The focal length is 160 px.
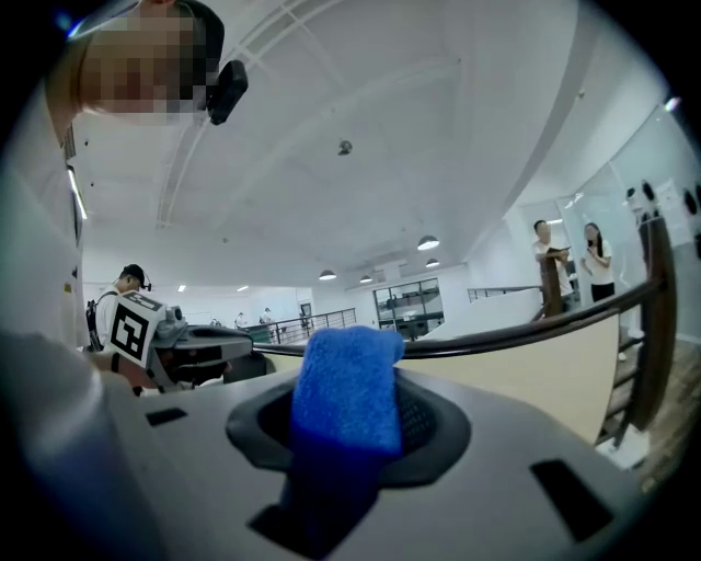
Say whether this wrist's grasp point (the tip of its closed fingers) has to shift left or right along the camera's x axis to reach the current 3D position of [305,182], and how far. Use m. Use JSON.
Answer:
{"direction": "left", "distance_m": 0.870}

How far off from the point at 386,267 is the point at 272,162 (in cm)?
529.6

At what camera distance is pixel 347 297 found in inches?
298.42

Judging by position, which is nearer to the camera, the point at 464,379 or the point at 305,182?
the point at 464,379

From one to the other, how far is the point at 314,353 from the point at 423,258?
6825 mm

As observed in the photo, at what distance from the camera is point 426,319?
21.552ft

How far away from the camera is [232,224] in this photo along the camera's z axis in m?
3.210

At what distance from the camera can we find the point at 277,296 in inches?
260.46

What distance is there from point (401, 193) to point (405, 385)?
3936 mm

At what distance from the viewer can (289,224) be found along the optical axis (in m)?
3.730

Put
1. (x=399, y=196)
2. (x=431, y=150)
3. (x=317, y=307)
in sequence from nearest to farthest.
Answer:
(x=431, y=150)
(x=399, y=196)
(x=317, y=307)

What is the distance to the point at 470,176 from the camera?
7.462 feet

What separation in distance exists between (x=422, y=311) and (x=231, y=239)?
7.155m

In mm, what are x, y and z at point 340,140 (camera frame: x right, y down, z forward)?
(-192, -2155, 2035)

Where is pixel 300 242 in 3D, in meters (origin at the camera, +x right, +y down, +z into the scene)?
(-1.504, -1.169, 4.565)

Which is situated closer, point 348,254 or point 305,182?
point 305,182

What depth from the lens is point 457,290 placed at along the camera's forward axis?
6.043 meters

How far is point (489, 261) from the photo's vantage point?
3.361 m

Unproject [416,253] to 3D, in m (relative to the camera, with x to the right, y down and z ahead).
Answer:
(2.457, -1.134, 6.046)

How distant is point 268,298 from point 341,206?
496.2 cm

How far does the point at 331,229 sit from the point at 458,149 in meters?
3.365

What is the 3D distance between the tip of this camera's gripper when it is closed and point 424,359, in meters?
0.525

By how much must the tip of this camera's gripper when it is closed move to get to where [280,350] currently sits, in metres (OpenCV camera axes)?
(-0.418, 0.343, 0.786)

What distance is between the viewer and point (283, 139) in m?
1.834

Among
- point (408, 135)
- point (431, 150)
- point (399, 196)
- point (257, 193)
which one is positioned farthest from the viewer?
point (399, 196)

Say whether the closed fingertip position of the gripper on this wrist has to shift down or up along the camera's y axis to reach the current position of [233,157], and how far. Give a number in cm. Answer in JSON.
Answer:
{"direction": "up", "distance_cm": 200.4}

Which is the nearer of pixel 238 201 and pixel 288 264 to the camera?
pixel 238 201
